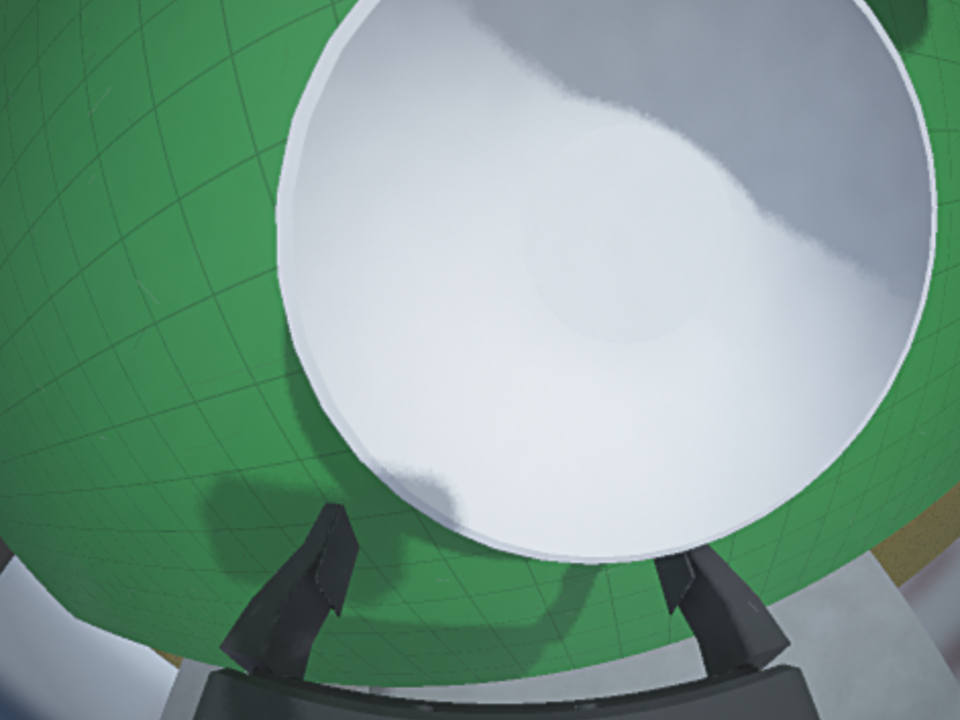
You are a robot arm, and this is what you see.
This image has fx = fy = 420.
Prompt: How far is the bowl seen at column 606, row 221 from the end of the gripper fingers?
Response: Approx. 10.2 cm.

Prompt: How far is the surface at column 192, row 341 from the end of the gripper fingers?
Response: Approx. 12.6 cm.

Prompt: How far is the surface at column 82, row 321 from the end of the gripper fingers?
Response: Approx. 19.1 cm.

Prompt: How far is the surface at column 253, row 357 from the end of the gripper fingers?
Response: Approx. 10.1 cm.

